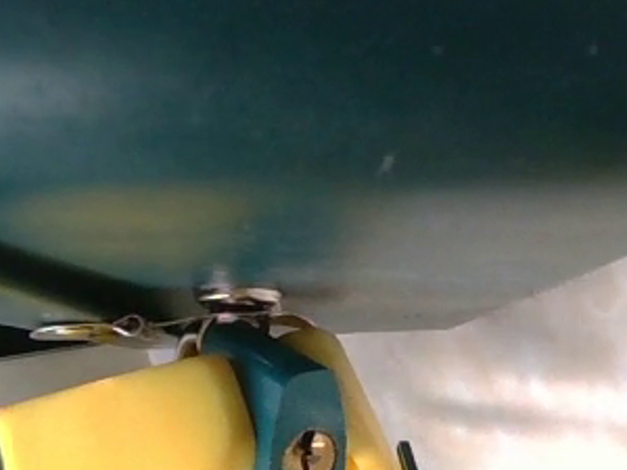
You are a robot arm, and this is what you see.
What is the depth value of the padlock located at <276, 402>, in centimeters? 11 centimeters
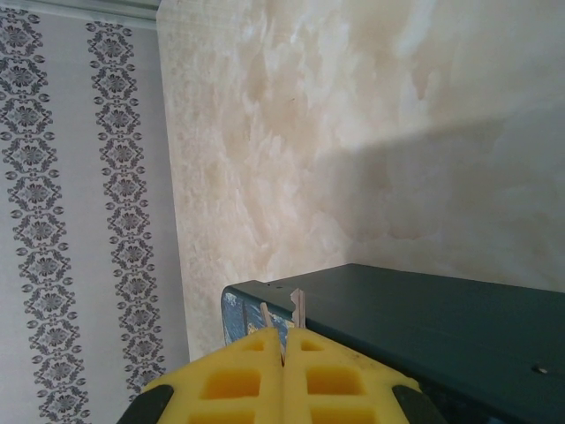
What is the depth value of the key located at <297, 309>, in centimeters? 10 centimeters
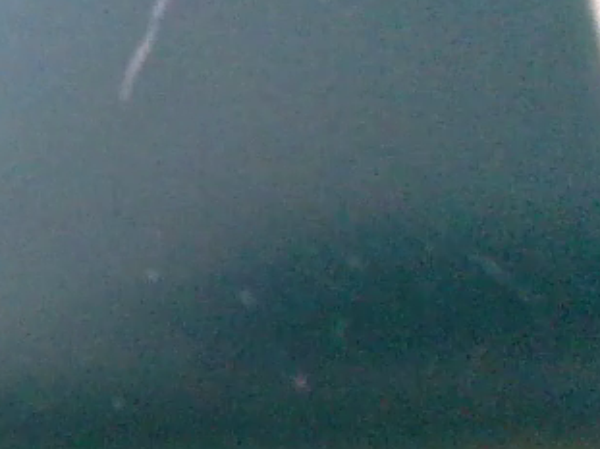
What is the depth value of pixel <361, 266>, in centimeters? 6 centimeters
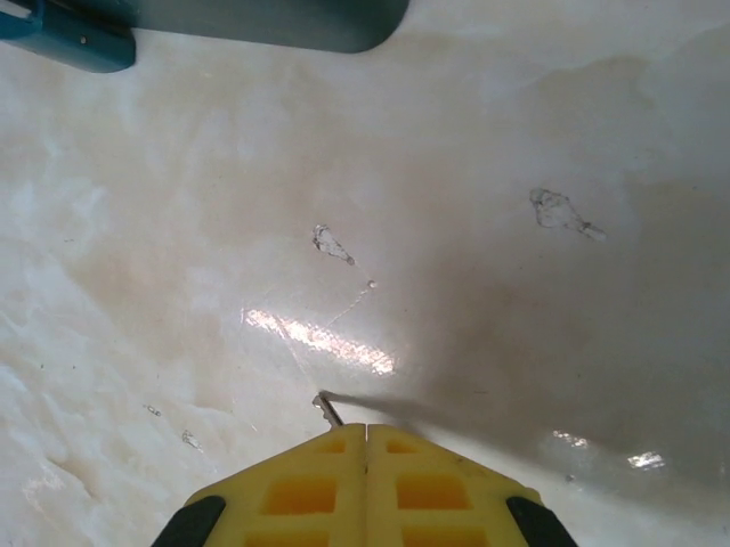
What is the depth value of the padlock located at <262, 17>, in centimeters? 9 centimeters
